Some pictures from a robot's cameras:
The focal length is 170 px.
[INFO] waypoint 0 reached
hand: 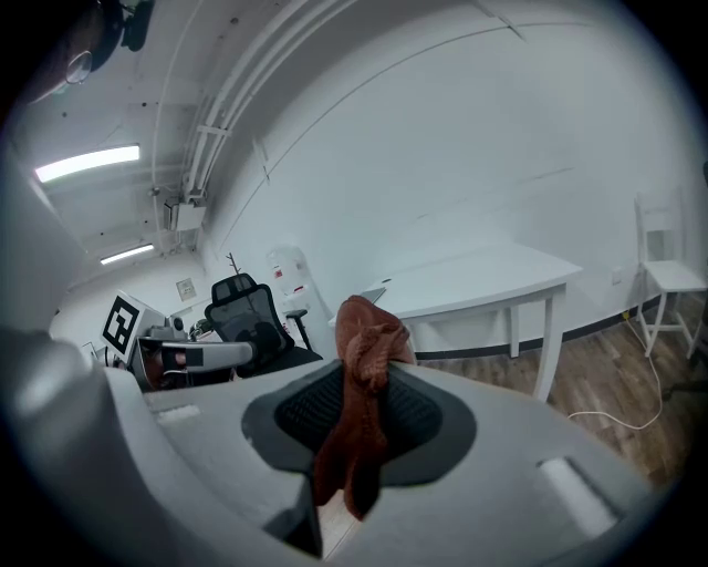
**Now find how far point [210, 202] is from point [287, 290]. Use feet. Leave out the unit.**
10.5

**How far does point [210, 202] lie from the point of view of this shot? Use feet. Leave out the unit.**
9.0

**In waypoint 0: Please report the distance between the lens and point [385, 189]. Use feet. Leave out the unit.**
3.6

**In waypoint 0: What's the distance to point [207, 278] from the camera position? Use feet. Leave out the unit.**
13.8

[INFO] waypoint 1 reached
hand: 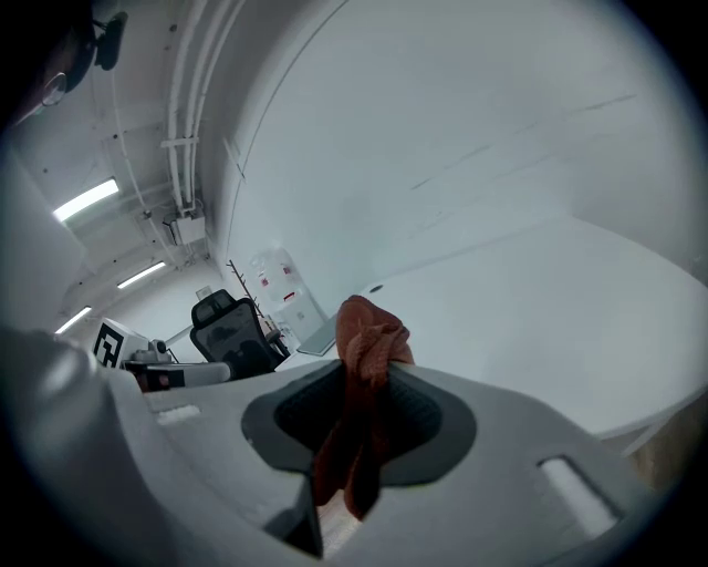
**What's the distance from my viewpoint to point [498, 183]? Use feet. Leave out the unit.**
1.4

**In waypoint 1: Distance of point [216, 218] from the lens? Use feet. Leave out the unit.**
8.6

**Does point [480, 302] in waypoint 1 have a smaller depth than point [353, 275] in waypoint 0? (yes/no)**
Yes

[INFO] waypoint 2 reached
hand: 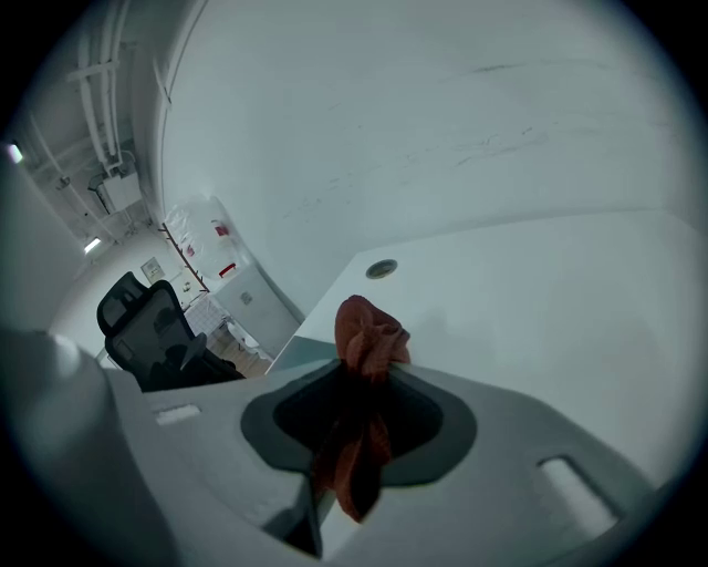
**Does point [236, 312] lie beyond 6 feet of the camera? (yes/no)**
No

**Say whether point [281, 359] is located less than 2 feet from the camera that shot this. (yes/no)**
Yes

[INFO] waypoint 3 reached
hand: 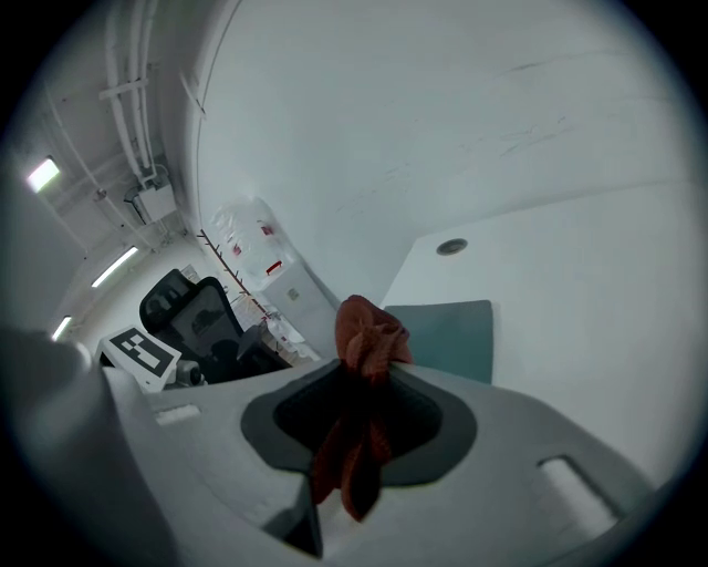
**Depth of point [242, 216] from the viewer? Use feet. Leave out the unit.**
2.8

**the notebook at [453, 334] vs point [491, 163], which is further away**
point [491, 163]

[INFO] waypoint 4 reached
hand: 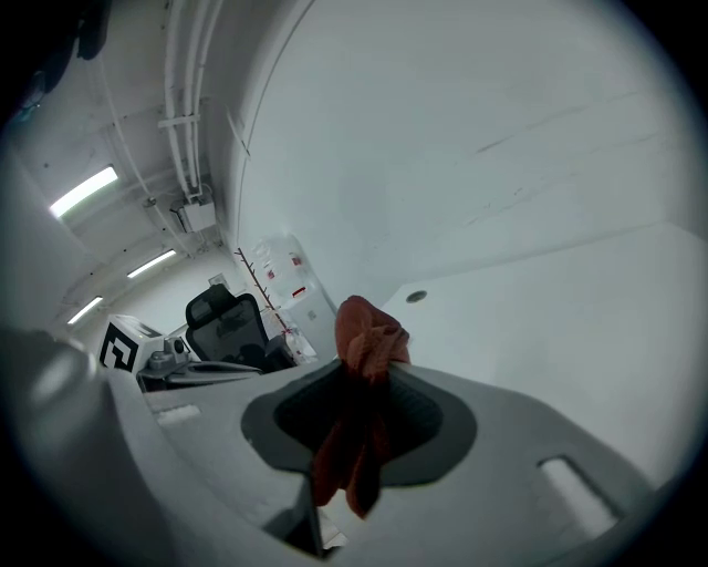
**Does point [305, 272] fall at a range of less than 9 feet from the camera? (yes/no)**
Yes

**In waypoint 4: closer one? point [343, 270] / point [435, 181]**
point [435, 181]

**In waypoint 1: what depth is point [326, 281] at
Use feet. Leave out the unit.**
4.1

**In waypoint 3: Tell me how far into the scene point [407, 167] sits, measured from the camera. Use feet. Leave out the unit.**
1.3

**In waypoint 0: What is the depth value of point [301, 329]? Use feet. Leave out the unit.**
3.9

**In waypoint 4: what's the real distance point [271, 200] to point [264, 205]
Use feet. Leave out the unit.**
0.6

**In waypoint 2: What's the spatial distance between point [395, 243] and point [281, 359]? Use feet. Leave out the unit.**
1.3

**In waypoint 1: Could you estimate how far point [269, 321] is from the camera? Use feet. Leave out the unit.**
7.8

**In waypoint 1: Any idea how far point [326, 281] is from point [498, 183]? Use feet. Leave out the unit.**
3.7

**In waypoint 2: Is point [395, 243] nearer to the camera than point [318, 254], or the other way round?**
point [395, 243]

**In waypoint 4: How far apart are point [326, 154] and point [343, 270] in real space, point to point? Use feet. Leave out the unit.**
2.0

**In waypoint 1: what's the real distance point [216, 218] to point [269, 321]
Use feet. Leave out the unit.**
7.7

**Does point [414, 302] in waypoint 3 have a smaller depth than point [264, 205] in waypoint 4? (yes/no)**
Yes

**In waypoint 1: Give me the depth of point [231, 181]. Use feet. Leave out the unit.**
5.3

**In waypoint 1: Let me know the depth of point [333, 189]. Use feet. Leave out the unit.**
2.8

